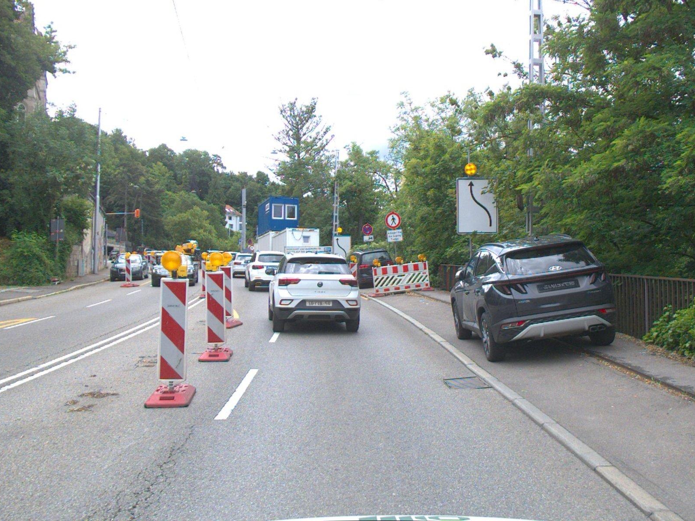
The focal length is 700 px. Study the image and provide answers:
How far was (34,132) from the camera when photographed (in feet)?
110

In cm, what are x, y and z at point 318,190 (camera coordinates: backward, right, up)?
(-5728, -234, 540)

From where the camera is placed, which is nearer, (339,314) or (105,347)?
(105,347)

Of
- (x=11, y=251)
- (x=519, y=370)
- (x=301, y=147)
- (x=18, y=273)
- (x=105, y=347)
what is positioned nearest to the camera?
(x=519, y=370)

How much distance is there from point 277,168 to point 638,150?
165 ft

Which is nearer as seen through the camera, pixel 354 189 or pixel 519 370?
pixel 519 370

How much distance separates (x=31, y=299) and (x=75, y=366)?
1727cm

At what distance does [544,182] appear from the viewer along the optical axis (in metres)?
11.8

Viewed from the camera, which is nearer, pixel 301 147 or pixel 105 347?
pixel 105 347

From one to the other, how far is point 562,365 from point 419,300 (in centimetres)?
1308

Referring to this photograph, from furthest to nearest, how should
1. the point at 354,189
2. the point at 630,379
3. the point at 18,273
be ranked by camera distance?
the point at 354,189 → the point at 18,273 → the point at 630,379

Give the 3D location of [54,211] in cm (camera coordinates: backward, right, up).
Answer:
(-3596, -1472, 237)

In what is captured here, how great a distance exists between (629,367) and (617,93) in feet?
20.1

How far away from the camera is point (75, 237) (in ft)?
121

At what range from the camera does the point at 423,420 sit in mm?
6770

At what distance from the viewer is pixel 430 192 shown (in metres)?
26.6

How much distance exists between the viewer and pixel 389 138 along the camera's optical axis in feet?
120

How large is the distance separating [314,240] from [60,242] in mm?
21386

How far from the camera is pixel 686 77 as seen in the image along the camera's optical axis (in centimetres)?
1060

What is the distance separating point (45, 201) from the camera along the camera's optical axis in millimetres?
35569

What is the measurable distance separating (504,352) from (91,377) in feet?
18.3

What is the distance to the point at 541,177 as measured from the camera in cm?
1183

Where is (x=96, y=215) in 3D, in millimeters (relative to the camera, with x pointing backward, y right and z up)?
(-45334, -15942, 2705)
